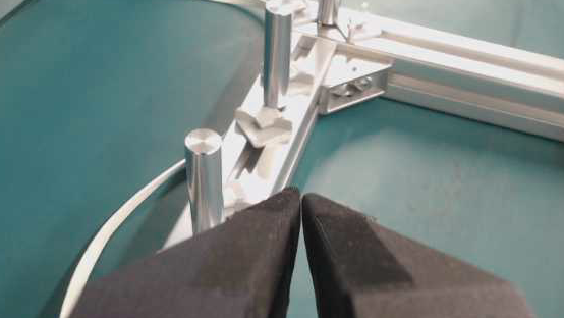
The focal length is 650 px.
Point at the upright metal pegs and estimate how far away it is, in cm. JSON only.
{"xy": [205, 178], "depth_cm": 20.6}
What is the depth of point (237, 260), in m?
0.113
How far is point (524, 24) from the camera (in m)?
0.410
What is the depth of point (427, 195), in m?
0.306
